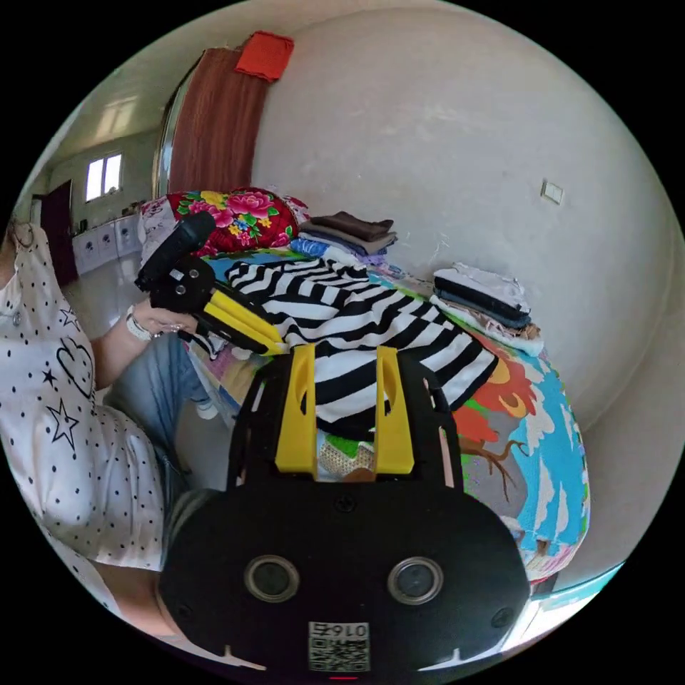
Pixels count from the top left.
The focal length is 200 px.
Identify the one closer to the camera: the point at x=412, y=249 or the point at x=501, y=448.
The point at x=501, y=448.
Identify the one closer to the camera: the point at x=310, y=253 or the point at x=193, y=495.
The point at x=193, y=495.
How far away does the point at x=240, y=229 sit from the point where this was shot (cm)?
99.6 centimeters.
distance from the point at x=331, y=252 to the point at x=447, y=200 (cm)?
80.3 centimeters.
